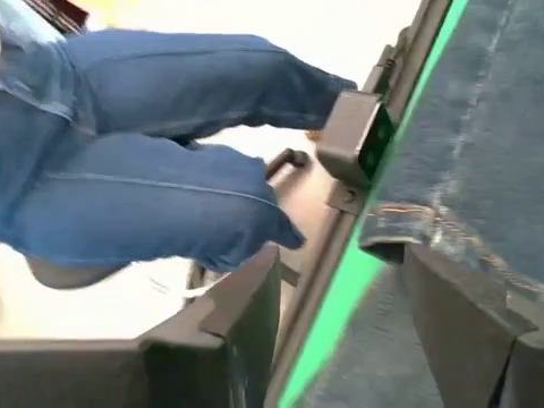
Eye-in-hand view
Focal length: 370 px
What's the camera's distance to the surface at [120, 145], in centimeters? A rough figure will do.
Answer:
Around 59 centimeters.
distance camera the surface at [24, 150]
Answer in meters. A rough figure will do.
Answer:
It's about 0.53 meters away.
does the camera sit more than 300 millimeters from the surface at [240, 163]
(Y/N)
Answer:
Y
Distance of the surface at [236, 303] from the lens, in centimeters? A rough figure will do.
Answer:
Looks like 7 centimeters.
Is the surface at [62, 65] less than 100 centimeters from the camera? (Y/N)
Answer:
Y
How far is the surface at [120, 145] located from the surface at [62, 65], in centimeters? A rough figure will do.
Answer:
The distance is about 15 centimeters.
